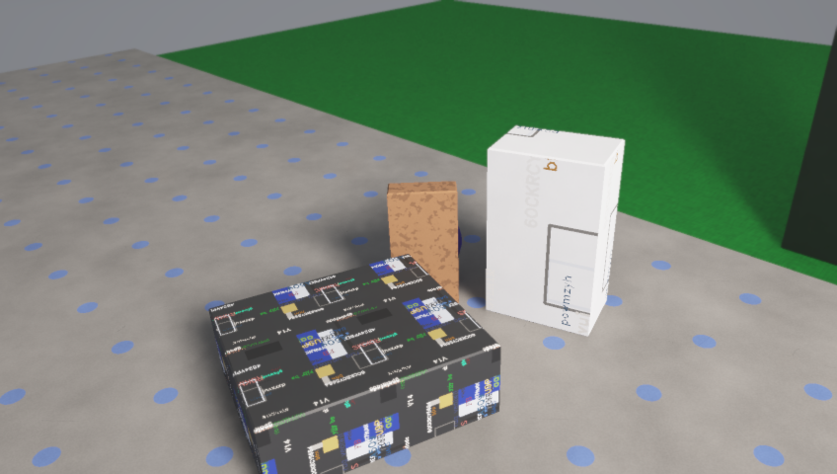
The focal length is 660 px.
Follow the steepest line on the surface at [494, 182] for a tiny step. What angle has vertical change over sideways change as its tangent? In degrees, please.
90 deg

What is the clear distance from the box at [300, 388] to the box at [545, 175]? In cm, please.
3.6 centimeters

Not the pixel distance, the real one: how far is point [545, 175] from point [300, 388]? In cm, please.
14.8 centimeters

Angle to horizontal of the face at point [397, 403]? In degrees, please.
90 deg

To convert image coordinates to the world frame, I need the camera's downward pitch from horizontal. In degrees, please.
28 deg

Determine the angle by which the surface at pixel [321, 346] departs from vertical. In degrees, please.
90 deg

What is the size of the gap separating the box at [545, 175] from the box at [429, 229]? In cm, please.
1.6 centimeters

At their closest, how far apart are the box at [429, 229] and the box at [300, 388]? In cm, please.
0.5 centimeters

